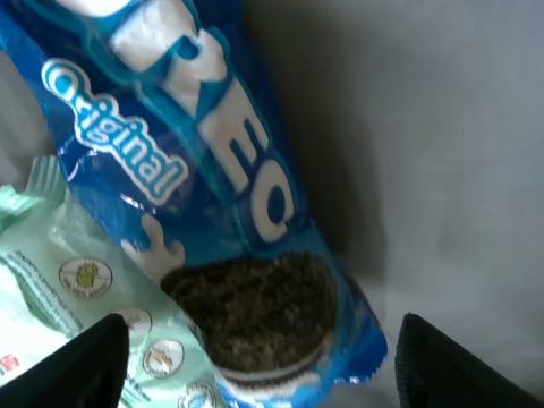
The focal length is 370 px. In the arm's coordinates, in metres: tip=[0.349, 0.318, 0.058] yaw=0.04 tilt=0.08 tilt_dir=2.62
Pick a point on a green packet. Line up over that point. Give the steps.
Green packet: pixel (17, 299)
Spot straight below the gripper: (254, 336)
Offset right in the picture ≈ -0.072 m
Offset up in the picture ≈ -0.001 m
Picture right, in the arm's axes = (cos(yaw), sin(yaw)) = (cos(0.04), sin(0.04)) = (0.999, 0.040)
Picture up, in the arm's axes = (-sin(yaw), cos(yaw)) = (-0.040, 0.999)
Move = offset right * picture right + offset up * picture up = -0.072 * (0.999, 0.040) + (-0.001) * (-0.040, 0.999) = (-0.072, -0.004) m
New position = tip + move = (0.349, 0.318) + (-0.072, -0.004) = (0.277, 0.314) m
Length of the move = sqrt((-0.072)^2 + (-0.004)^2) = 0.072 m
Lined up to begin with (within 0.02 m)? 0.072 >= 0.02, so no
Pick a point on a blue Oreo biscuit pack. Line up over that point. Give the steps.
Blue Oreo biscuit pack: pixel (143, 73)
Spot straight below the gripper: (254, 336)
Offset right in the picture ≈ -0.025 m
Offset up in the picture ≈ 0.063 m
Picture right, in the arm's axes = (cos(yaw), sin(yaw)) = (cos(0.04), sin(0.04)) = (0.999, 0.040)
Picture up, in the arm's axes = (-sin(yaw), cos(yaw)) = (-0.040, 0.999)
Move = offset right * picture right + offset up * picture up = -0.025 * (0.999, 0.040) + 0.063 * (-0.040, 0.999) = (-0.027, 0.062) m
New position = tip + move = (0.349, 0.318) + (-0.027, 0.062) = (0.322, 0.380) m
Length of the move = sqrt((-0.027)^2 + 0.062^2) = 0.068 m
Lined up to begin with (within 0.02 m)? 0.068 >= 0.02, so no
